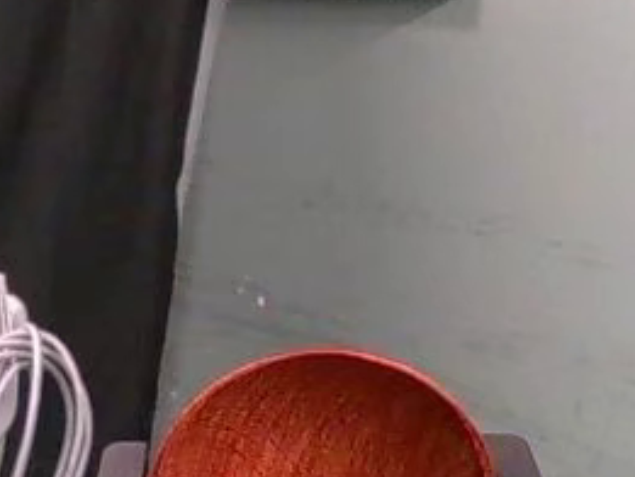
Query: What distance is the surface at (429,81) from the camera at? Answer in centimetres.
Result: 80.7 centimetres.
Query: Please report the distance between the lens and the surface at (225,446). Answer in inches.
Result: 6.7 inches or so.
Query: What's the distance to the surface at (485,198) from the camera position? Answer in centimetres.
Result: 77.3 centimetres or so.
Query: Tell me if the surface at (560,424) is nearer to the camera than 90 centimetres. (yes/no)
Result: Yes.
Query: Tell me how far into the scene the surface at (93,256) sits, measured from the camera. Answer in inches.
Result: It's about 35.8 inches away.
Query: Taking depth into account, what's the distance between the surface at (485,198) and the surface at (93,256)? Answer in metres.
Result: Roughly 0.374 metres.
